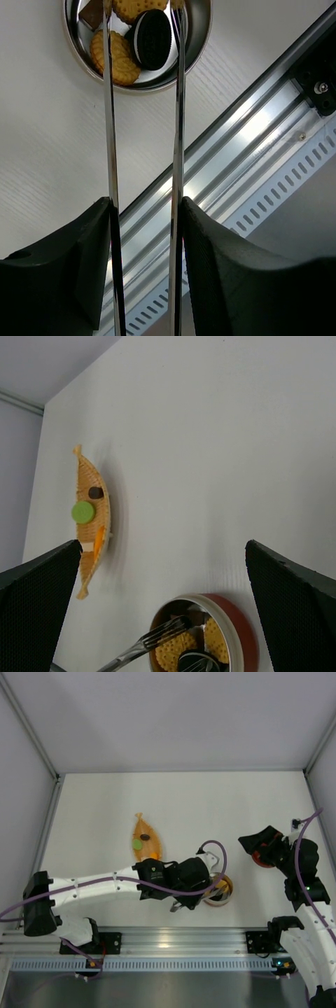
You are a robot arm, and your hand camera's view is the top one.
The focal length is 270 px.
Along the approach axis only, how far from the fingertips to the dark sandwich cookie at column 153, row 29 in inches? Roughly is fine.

Something like 6 inches.

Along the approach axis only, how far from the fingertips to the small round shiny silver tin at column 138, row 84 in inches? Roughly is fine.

Something like 5 inches.

